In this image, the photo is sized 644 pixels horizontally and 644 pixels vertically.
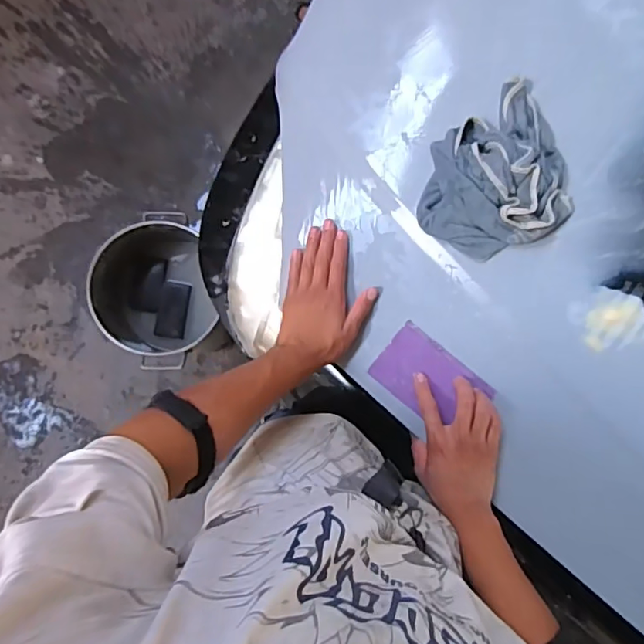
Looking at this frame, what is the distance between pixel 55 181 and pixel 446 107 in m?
1.314

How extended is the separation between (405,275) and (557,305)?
0.613 feet

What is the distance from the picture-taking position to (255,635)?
0.243 meters

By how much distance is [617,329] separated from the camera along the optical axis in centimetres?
58.3

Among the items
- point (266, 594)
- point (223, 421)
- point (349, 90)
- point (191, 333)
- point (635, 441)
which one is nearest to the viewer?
point (266, 594)

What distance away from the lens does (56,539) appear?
270mm

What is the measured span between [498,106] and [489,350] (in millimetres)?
301

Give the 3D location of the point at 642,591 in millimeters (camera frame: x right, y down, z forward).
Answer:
(388, 325, 577)

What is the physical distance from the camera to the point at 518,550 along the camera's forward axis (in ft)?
2.164

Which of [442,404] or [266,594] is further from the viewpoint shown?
[442,404]

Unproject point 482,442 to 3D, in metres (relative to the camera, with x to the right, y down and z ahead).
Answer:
(0.183, 0.137, 0.569)

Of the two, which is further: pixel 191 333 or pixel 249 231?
pixel 191 333

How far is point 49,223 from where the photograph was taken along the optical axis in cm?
159.3

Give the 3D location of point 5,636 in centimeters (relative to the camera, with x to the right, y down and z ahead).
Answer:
(-11.5, 11.8, 21.2)

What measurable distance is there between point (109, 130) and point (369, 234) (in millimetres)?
1234

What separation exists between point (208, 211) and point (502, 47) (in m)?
0.597

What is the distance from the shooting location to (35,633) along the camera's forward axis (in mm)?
218

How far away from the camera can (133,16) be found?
162.6 cm

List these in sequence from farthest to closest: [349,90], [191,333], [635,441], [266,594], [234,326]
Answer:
[191,333] > [234,326] > [349,90] > [635,441] > [266,594]

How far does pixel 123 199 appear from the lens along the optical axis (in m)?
1.601

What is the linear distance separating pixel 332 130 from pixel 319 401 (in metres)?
0.390

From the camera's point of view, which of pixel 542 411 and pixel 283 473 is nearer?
pixel 283 473

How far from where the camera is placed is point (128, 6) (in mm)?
1630
